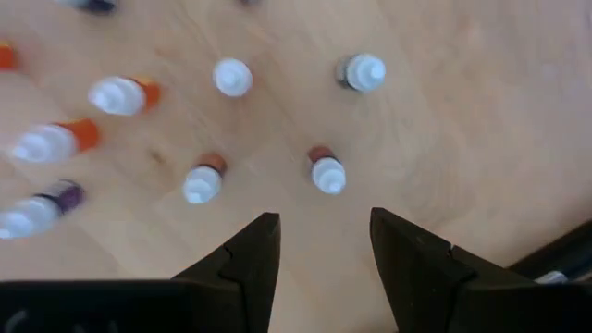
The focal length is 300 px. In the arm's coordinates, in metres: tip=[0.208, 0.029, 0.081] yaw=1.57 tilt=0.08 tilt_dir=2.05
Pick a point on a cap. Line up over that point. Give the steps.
Cap: at (327, 167)
Going straight down, the gripper lands at: (304, 151)
Gap right in the picture ≈ 0.011 m
Gap up in the picture ≈ -0.002 m
Picture right, in the arm's axes = (cos(yaw), sin(yaw)) = (cos(1.57), sin(1.57)) = (0.001, 1.000)
Picture up, in the arm's axes = (-sin(yaw), cos(yaw)) = (-1.000, 0.001)
Move = gap right × picture right + gap up × picture up = 0.011 × (0.001, 1.000) + (-0.002) × (-1.000, 0.001) = (0.002, 0.011) m
Goal = tip + move = (0.208, 0.029) + (0.002, 0.011) = (0.210, 0.040) m
Length of the move = √(0.002² + 0.011²) = 0.011 m
Lined up to begin with (within 0.02 m)? 0.011 < 0.02, so yes
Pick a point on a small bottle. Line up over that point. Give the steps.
Small bottle: at (54, 141)
Going straight down, the gripper lands at: (304, 151)
Gap right in the picture ≈ -0.128 m
Gap up in the picture ≈ 0.017 m
Picture right, in the arm's axes = (cos(yaw), sin(yaw)) = (cos(1.57), sin(1.57)) = (0.001, 1.000)
Picture up, in the arm's axes = (-sin(yaw), cos(yaw)) = (-1.000, 0.001)
Move = gap right × picture right + gap up × picture up = -0.128 × (0.001, 1.000) + 0.017 × (-1.000, 0.001) = (-0.017, -0.128) m
Goal = tip + move = (0.208, 0.029) + (-0.017, -0.128) = (0.191, -0.099) m
Length of the move = √((-0.017)² + (-0.128)²) = 0.129 m
Lined up to begin with (within 0.02 m)? 0.129 ≥ 0.02, so no
